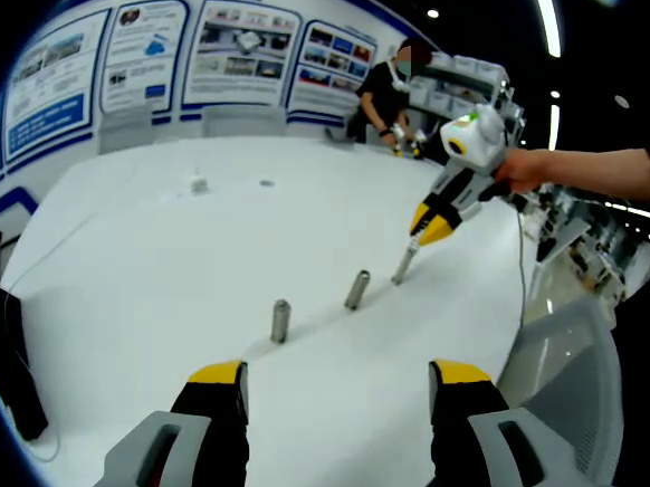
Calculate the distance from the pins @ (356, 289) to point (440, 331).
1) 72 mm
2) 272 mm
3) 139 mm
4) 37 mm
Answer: 3)
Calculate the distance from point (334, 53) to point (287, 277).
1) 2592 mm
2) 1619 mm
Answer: 1)
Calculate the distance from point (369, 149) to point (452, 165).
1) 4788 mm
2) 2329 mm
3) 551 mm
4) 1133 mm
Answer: 4)
